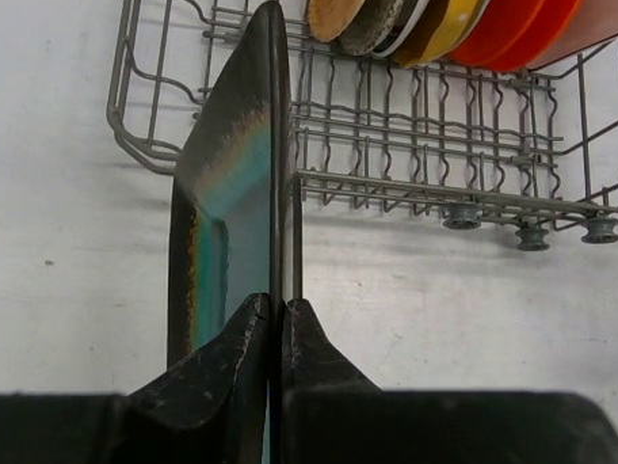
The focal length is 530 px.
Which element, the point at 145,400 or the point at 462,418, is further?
the point at 145,400

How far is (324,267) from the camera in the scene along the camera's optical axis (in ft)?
1.57

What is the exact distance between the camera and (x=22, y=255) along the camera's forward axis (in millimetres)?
434

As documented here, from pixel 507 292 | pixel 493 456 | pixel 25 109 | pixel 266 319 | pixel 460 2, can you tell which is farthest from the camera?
pixel 507 292

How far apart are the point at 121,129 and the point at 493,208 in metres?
0.31

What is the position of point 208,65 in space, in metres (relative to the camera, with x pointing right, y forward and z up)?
(-0.094, 0.496, 0.154)

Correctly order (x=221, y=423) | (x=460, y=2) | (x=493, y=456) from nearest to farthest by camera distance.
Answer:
(x=493, y=456) < (x=221, y=423) < (x=460, y=2)

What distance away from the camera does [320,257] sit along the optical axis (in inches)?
18.92

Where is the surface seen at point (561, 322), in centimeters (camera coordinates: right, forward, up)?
(24.2, 51.0, -8.7)

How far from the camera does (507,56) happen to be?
1.588 ft

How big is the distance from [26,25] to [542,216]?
491mm

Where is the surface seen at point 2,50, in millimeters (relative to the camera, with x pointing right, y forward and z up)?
(-273, 468, 161)

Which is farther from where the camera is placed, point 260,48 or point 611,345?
point 611,345

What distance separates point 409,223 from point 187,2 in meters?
0.30

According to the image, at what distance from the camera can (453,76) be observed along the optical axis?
1.784 ft

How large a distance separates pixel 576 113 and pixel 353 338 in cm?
34.1

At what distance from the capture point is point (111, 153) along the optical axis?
18.35 inches

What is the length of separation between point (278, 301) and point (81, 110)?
402 mm

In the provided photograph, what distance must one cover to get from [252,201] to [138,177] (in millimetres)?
331

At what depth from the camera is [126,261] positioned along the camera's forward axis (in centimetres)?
44.9

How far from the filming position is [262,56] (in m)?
0.16

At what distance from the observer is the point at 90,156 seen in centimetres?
46.2

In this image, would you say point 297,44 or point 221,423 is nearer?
point 221,423
